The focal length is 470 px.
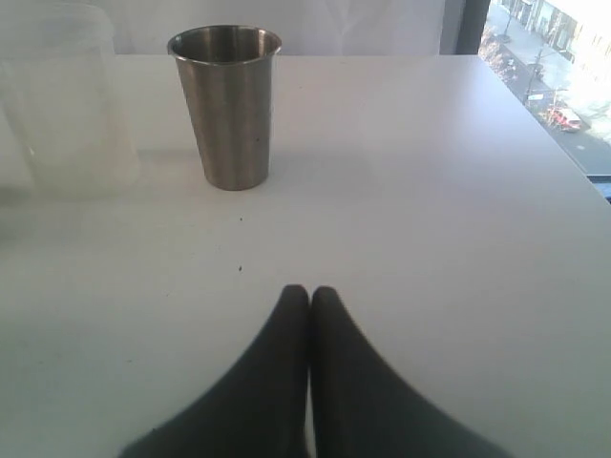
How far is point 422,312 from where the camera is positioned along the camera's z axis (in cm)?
31.4

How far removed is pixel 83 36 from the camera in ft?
1.161

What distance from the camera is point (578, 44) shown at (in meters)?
1.741

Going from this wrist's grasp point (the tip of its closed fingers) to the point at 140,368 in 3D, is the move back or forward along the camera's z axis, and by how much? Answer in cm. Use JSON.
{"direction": "forward", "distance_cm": 16.0}

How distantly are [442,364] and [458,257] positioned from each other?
101mm

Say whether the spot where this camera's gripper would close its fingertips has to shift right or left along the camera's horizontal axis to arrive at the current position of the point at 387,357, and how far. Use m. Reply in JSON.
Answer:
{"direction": "right", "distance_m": 0.048}

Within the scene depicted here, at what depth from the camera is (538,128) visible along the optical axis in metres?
0.532

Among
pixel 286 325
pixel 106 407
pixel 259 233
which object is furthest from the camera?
pixel 259 233

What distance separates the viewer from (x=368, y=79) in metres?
0.653

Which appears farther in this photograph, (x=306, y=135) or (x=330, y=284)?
(x=306, y=135)

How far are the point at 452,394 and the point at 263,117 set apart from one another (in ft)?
0.823

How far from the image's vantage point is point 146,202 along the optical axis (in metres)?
0.417

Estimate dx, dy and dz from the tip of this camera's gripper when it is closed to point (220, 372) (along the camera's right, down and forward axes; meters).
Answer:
(-0.051, 0.063, 0.157)

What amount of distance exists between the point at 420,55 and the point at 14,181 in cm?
60.1

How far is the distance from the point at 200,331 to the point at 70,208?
7.46 inches

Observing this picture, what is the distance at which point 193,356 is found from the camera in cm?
28.6

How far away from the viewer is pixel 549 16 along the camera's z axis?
1.840m

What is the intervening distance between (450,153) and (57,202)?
37.6 centimetres

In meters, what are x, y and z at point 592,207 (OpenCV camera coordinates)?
(0.248, 0.000, 0.409)

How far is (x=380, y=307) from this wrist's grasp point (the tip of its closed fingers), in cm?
20.6

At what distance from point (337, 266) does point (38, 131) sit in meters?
0.255

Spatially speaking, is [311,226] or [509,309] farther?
[311,226]

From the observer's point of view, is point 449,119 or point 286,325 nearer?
point 286,325

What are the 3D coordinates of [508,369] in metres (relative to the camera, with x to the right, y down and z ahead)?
(0.120, 0.096, 0.279)

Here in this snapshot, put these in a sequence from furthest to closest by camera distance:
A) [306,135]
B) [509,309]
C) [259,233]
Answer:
[306,135] > [259,233] > [509,309]

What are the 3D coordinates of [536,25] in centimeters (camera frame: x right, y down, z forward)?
(92.5, -72.7, 189.8)

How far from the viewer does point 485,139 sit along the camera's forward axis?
509mm
